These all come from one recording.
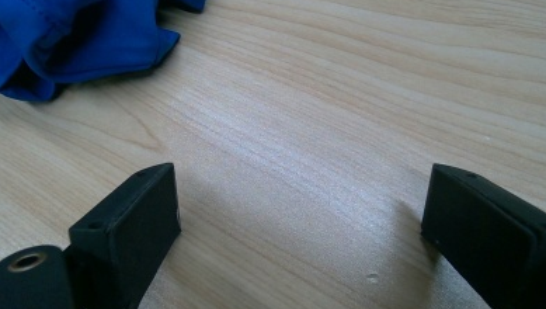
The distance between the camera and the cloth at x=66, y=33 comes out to 9.8 cm.
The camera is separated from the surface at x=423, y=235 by 10.0 cm.
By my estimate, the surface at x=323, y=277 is 9.4 cm from the camera.
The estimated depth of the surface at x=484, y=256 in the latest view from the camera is 6.7 cm.
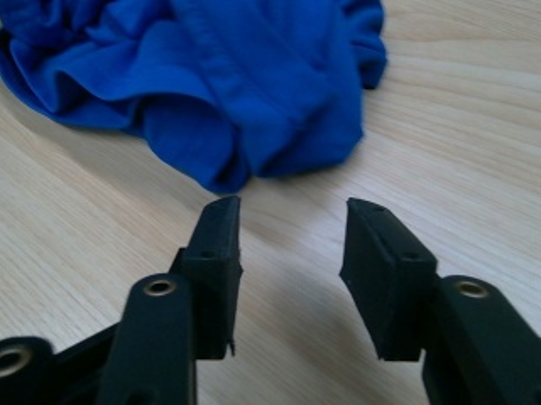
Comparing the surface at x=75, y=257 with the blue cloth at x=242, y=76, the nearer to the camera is the blue cloth at x=242, y=76.
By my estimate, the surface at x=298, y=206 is 14.2 cm from the camera.
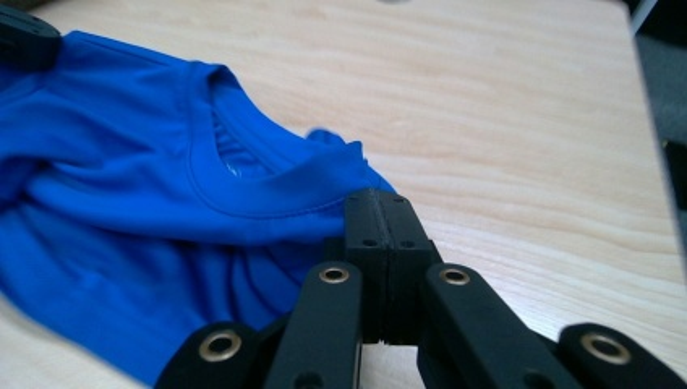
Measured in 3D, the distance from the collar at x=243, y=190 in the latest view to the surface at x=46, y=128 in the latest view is 12.3 cm.
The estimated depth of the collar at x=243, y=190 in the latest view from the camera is 16.8 cm.
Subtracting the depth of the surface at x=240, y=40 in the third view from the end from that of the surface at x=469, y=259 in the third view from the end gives -7.2 cm.
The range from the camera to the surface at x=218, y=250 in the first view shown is 9.8 cm.
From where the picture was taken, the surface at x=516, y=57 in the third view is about 31.6 cm away.
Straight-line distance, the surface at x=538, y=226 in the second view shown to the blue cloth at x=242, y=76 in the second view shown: 11.3 cm.
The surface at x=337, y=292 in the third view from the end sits 9.2 cm from the camera.
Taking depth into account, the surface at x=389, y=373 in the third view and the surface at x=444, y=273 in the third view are 10.1 cm apart.
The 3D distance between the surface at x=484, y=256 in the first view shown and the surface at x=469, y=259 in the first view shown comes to 0.5 cm.
